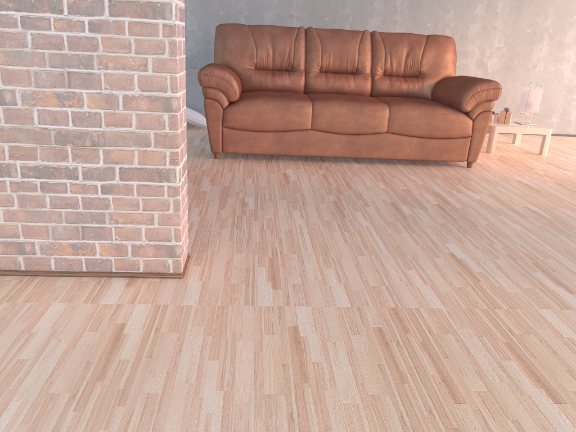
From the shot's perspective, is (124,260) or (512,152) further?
(512,152)

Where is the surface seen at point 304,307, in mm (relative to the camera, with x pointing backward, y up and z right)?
(-1684, -310, 54)

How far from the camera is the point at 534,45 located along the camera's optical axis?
522cm

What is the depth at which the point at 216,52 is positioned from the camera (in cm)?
412

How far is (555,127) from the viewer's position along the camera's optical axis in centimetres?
553

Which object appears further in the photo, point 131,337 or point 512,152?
point 512,152

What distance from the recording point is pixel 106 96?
161cm

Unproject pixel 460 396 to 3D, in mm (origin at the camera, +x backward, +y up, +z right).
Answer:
(-1296, -468, 448)

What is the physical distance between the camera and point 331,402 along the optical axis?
4.10 ft

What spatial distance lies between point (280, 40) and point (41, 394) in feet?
11.4

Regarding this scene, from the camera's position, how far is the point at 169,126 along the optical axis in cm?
166

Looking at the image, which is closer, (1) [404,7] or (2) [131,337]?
(2) [131,337]

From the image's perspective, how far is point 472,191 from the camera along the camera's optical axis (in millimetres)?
3182

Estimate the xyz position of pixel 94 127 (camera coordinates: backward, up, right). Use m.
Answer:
(-1.64, 0.29, -0.64)

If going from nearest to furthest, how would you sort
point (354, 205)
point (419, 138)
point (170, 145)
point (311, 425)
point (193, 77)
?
point (311, 425)
point (170, 145)
point (354, 205)
point (419, 138)
point (193, 77)

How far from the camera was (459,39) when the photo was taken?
5149 mm

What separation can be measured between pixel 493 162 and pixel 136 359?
348 centimetres

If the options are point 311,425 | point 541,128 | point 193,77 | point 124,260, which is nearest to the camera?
point 311,425

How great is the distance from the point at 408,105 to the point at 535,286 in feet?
6.66

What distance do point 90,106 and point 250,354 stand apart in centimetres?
94

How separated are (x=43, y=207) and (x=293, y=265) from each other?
0.94 m

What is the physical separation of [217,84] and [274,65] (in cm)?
85

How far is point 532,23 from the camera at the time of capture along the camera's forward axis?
16.9 ft
